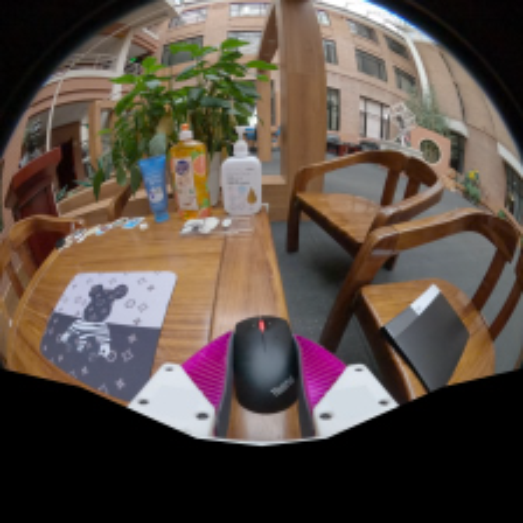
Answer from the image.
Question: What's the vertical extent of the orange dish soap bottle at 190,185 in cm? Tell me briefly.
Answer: It's 18.4 cm tall.

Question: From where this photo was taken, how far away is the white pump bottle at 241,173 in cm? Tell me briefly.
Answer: The depth is 39.6 cm.

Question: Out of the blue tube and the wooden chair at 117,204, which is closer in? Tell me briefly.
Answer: I'd say the blue tube.

